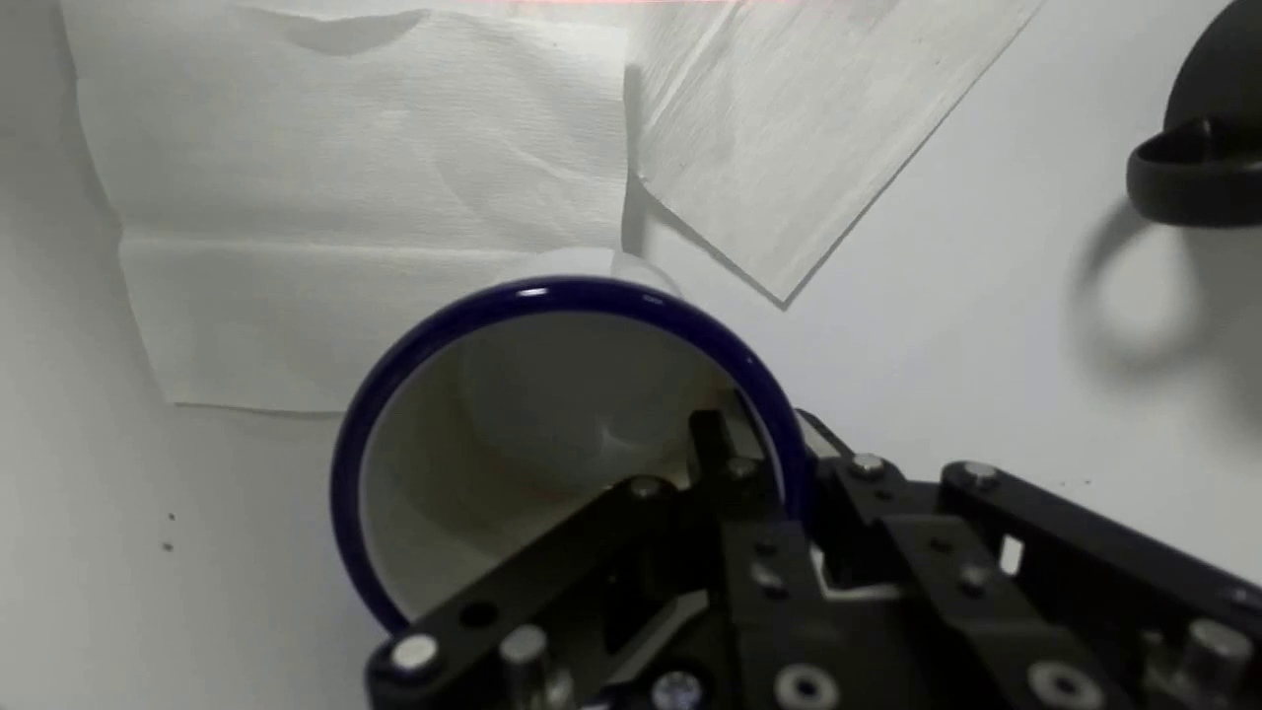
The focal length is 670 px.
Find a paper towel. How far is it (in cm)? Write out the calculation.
Position in the image: (375, 159)
Endpoints: (113, 206), (623, 206)
Size in the image = 623 - 113 = 510 px
Actual size: about 19.4 cm
Depth = focal length * actual size / size in the image = 670 * 19.4 / 510 = 25.5 cm
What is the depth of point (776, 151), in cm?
24.5
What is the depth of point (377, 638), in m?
0.343
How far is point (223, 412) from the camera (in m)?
0.293
